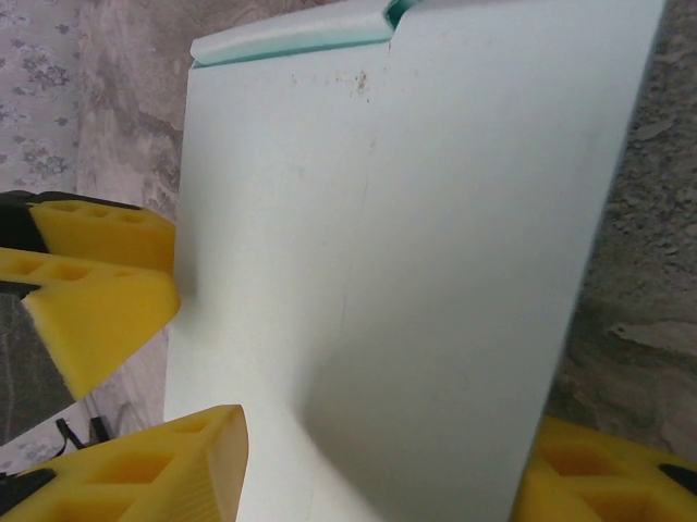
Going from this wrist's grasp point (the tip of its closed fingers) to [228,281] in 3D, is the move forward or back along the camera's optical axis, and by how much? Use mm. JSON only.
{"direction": "forward", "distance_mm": 31}

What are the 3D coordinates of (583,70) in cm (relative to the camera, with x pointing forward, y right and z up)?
(5.3, 3.0, 2.4)

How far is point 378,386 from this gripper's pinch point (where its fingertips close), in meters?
0.020

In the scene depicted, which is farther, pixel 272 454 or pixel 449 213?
pixel 272 454

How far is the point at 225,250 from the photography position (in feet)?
0.412

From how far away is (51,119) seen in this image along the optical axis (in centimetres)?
55.3

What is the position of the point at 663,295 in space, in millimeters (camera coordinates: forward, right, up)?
(80, 60, -6)

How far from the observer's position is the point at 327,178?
8.8 cm

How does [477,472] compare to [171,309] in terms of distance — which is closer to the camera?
[477,472]

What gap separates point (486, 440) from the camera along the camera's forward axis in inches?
2.51

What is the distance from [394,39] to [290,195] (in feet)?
0.133

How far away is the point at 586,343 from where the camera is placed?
9.1 cm

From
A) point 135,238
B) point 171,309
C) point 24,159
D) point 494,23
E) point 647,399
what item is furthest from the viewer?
point 24,159

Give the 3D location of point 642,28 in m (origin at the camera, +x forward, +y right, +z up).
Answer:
(0.049, 0.034, 0.027)

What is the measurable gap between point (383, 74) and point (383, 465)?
72 millimetres

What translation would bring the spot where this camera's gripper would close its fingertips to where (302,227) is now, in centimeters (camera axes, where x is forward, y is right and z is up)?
(0.2, -1.2, 4.3)

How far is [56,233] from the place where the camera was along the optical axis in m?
0.162

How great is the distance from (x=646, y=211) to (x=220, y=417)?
0.092 m

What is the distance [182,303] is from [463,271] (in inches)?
4.58

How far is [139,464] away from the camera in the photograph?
72mm

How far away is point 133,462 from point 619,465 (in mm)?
78

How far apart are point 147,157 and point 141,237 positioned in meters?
0.185

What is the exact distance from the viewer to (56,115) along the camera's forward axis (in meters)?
0.555

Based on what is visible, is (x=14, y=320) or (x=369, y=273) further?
(x=14, y=320)

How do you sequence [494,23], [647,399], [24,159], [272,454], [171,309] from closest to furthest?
[494,23] → [647,399] → [272,454] → [171,309] → [24,159]

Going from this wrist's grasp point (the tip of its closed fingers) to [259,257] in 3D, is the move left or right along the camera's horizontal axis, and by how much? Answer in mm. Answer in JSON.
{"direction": "left", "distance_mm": 24}

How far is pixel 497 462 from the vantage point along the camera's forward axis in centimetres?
6.3
